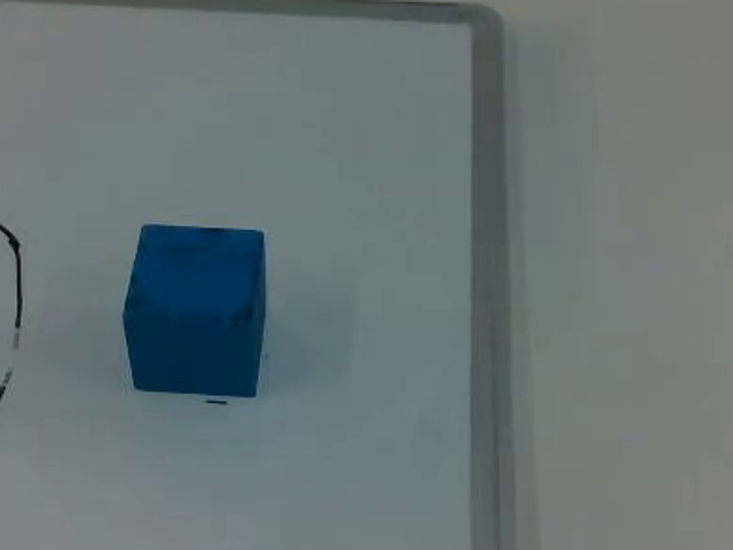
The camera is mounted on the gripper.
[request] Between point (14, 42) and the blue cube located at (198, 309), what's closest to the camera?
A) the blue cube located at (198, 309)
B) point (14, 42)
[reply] A
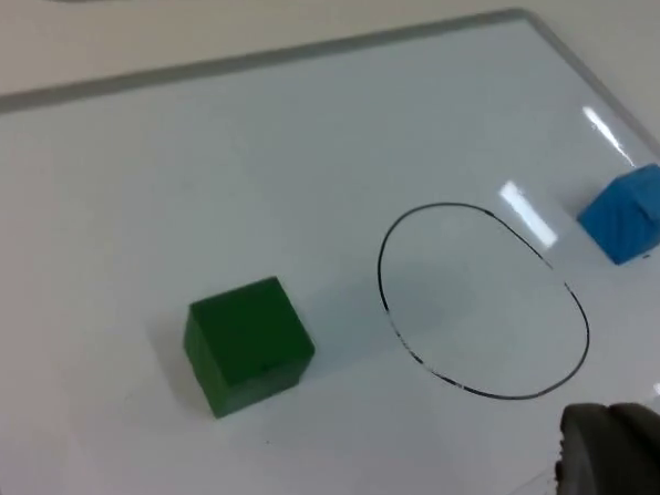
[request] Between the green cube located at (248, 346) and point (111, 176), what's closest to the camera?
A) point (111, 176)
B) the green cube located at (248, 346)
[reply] B
